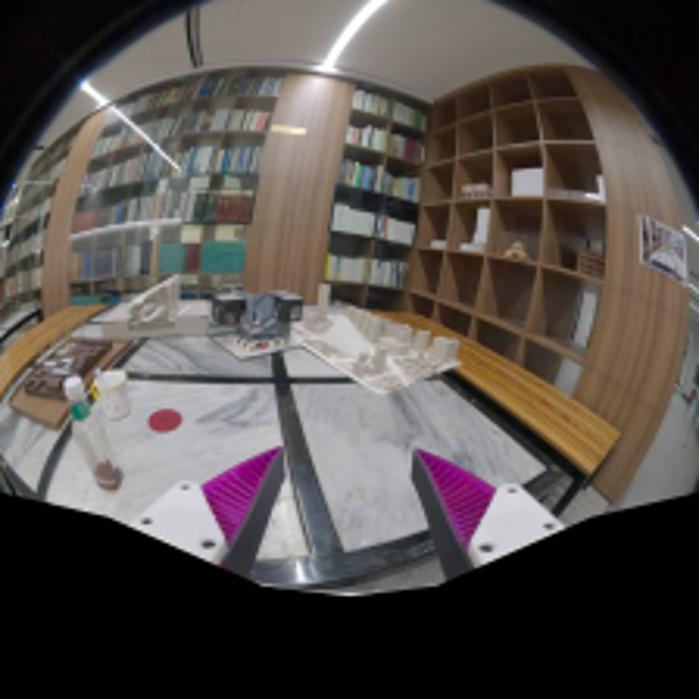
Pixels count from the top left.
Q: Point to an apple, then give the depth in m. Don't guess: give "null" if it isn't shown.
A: null
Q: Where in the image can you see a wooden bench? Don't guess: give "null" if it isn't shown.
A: <516, 397>
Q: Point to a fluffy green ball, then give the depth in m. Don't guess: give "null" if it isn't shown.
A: null
